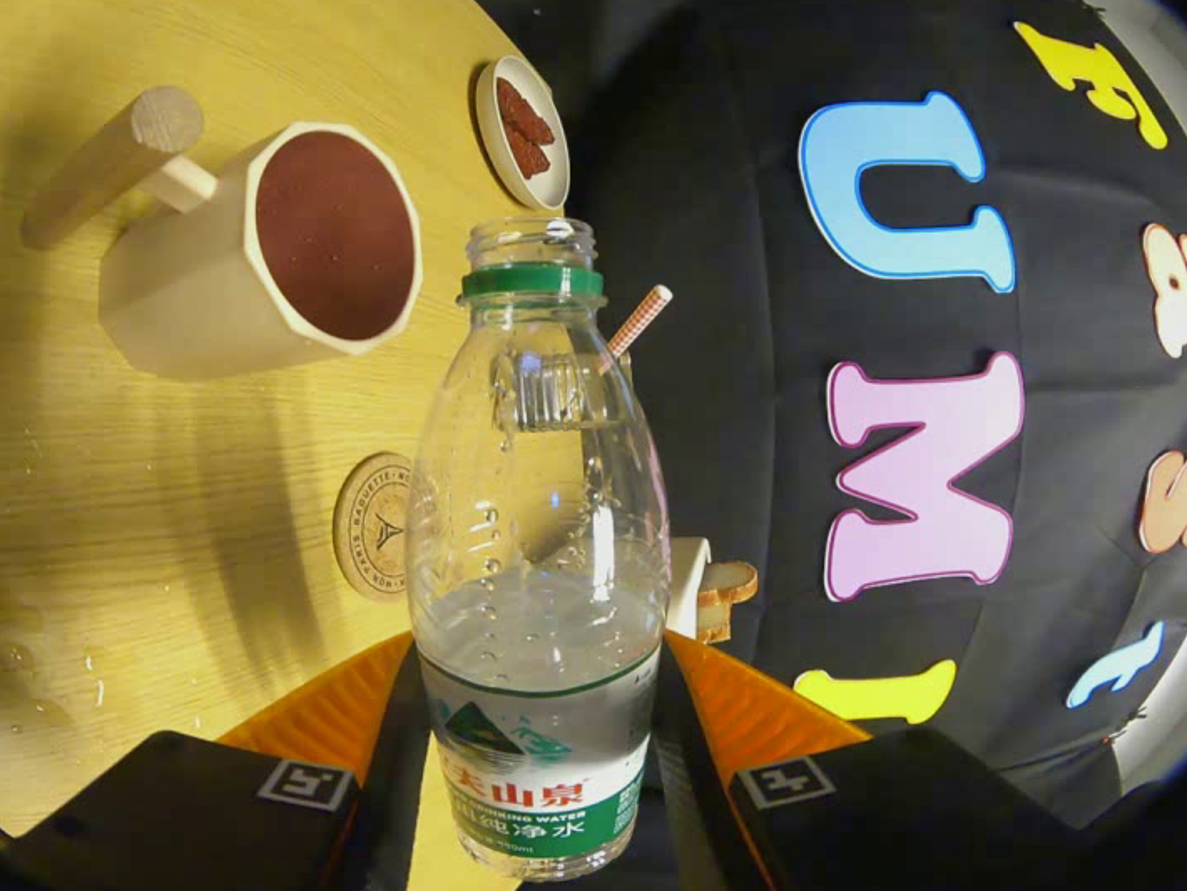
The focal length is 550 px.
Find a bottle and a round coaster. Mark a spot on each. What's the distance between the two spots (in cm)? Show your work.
Bottle: pixel (535, 530), depth: about 10.3 cm
Round coaster: pixel (371, 497), depth: about 27.7 cm
Offset across the image: about 9.3 cm
Depth offset = 27.7 - 10.3 = 17.4 cm
Total distance = sqrt(offset across the image^2 + depth offset^2) = sqrt(9.3^2 + 17.4^2) = 19.7 cm
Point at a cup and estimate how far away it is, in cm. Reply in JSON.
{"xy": [259, 280], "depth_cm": 12.4}
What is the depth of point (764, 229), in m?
0.601
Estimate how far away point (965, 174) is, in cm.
49.4
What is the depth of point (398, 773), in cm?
7.7
